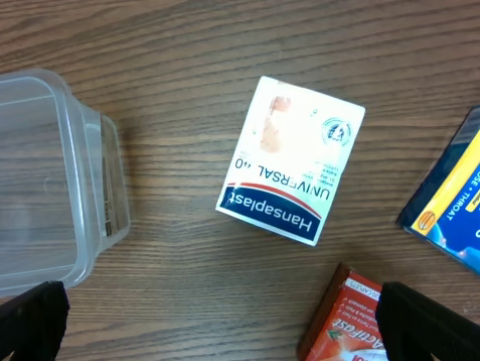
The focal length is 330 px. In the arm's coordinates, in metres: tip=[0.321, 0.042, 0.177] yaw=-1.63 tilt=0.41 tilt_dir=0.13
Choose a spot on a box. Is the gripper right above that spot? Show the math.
Box: pixel (472, 212)
Where the gripper would land: (234, 220)
Offset right in the picture ≈ 0.172 m
Offset up in the picture ≈ 0.008 m
Picture right, in the arm's axes = (cos(yaw), sin(yaw)) = (cos(-1.63), sin(-1.63)) = (-0.059, -0.998)
Picture up, in the arm's axes = (-sin(yaw), cos(yaw)) = (0.998, -0.059)
Move = offset right × picture right + offset up × picture up = 0.172 × (-0.059, -0.998) + 0.008 × (0.998, -0.059) = (-0.002, -0.172) m
Target = tip + move = (0.321, 0.042) + (-0.002, -0.172) = (0.319, -0.130) m
Distance to move = √((-0.002)² + (-0.172)²) = 0.172 m
Lined up (within 0.02 m)? 0.172 ≥ 0.02, so no
